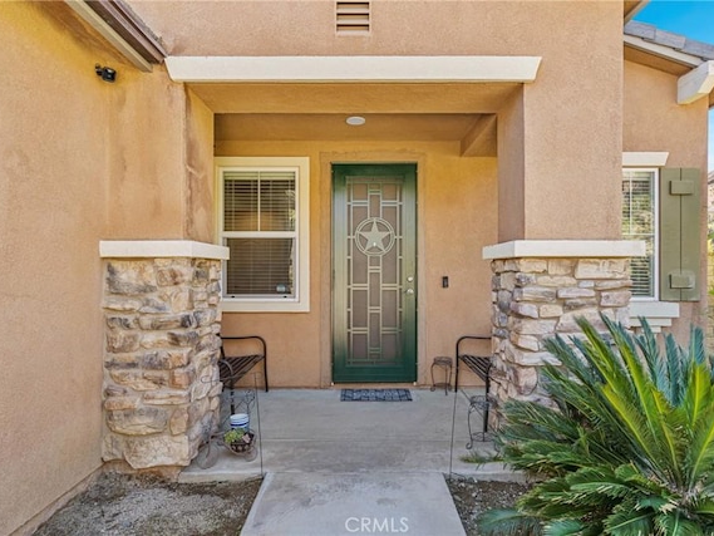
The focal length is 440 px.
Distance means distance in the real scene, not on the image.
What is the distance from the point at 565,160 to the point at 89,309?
3.33 metres

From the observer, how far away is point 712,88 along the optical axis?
3.85 metres

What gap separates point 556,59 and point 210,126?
2613 mm

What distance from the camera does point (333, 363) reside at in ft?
15.5

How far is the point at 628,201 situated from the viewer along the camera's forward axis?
4.17 meters

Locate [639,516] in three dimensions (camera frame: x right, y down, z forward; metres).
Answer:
(1.08, 0.95, 1.65)

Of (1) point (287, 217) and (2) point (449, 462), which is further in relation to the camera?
(1) point (287, 217)

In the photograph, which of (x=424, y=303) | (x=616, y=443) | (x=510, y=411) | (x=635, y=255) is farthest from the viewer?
(x=424, y=303)

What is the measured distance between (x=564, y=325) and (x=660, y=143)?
238 centimetres

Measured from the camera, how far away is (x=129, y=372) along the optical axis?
299 cm

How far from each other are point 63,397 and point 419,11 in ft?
11.0

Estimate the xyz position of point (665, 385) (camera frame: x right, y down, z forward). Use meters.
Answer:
(1.46, 0.56, 2.04)

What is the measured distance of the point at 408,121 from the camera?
13.3 ft

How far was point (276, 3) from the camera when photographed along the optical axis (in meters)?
3.00

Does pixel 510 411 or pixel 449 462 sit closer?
pixel 510 411

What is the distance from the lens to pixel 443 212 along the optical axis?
4671mm

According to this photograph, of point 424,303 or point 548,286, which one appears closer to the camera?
point 548,286

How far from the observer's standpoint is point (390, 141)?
463cm

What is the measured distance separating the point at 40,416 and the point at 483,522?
7.89 feet

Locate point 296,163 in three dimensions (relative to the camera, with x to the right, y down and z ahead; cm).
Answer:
(-64, -111, 469)

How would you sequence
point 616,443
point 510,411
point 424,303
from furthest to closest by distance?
1. point 424,303
2. point 510,411
3. point 616,443

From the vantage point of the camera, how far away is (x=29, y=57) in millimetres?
2367

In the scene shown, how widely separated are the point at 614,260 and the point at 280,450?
276 centimetres
